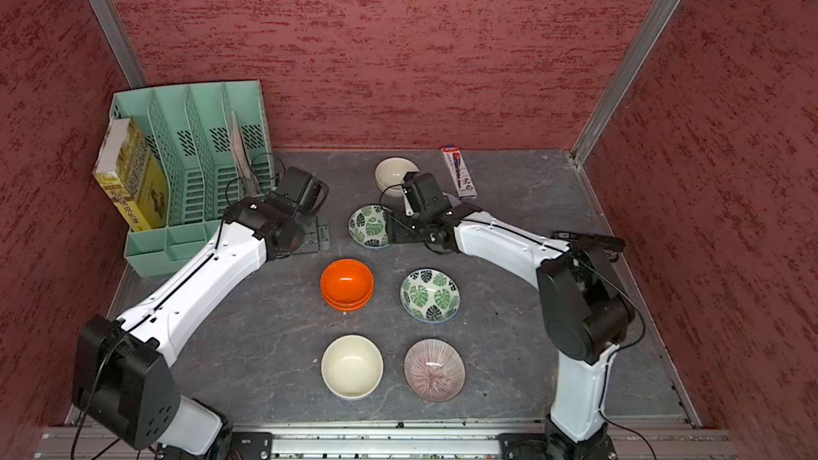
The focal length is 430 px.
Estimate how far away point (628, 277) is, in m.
1.041
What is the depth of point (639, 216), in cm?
102.0
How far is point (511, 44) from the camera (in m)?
1.005
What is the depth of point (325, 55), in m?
1.027
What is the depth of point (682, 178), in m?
0.890
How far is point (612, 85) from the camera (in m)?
1.068
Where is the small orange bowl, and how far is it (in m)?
(346, 283), 0.924 m
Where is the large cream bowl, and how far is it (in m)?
(352, 366), 0.839 m
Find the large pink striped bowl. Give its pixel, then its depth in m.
(434, 367), 0.839 m
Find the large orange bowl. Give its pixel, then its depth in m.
(342, 293), 0.908 m
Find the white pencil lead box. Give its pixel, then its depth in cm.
(454, 158), 120.6 cm
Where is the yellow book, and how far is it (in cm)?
(127, 167), 86.9 cm
